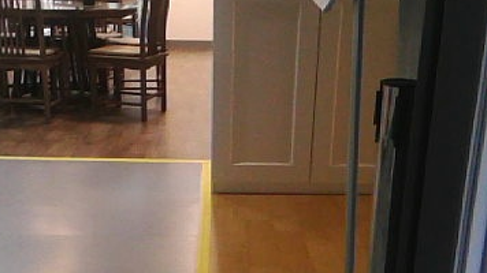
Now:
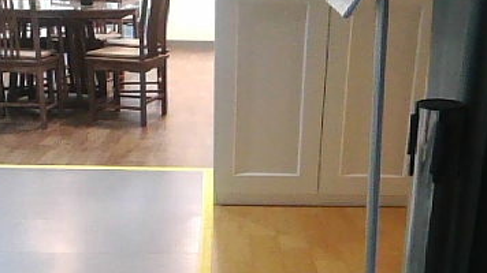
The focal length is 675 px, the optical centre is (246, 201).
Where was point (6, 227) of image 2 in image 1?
[16, 212]
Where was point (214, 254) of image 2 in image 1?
[211, 237]
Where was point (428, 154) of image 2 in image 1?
[390, 124]
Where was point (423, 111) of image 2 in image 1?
[386, 88]
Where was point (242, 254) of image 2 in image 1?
[238, 237]
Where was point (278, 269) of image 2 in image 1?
[271, 250]
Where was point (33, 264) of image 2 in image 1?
[43, 245]
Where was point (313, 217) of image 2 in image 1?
[305, 205]
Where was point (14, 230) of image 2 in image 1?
[24, 215]
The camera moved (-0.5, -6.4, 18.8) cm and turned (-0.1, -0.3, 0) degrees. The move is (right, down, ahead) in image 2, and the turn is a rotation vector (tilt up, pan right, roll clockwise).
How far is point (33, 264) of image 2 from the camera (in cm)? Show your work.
In image 1: (43, 245)
Lens distortion: small
With the camera's turn undone = (43, 245) rotated by (0.1, 0.3, 0) degrees = (47, 244)
Parallax in y = 244 - 264 = -20 px
Pixels from centre = 244 - 201 = 43 px
Depth = (focal length × move down - pixels from centre × move ahead) / parallax = (675 × (-6.4) - 43 × 18.8) / (-20) = (-4320 - 808.4) / (-20) = -5128.4 / (-20) = 256.4 cm
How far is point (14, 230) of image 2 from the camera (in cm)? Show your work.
In image 1: (24, 215)
Lens distortion: small
With the camera's turn undone = (24, 215) rotated by (0.1, 0.3, 0) degrees = (28, 214)
Parallax in y = 214 - 230 = -16 px
Pixels from centre = 214 - 201 = 13 px
Depth = (focal length × move down - pixels from centre × move ahead) / parallax = (675 × (-6.4) - 13 × 18.8) / (-16) = (-4320 - 244.4) / (-16) = -4564.4 / (-16) = 285.3 cm
